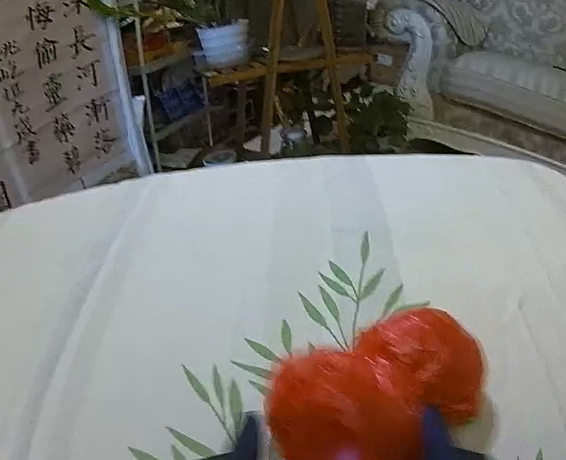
Operator: Depth of point (464, 88) minus depth of point (304, 426)?
Robot: 49.5 in
Operator: What's the depth of point (519, 64) in this frame?
Robot: 50.5 in
Operator: which is deeper point (545, 188) or point (503, 116)
Robot: Point (503, 116)
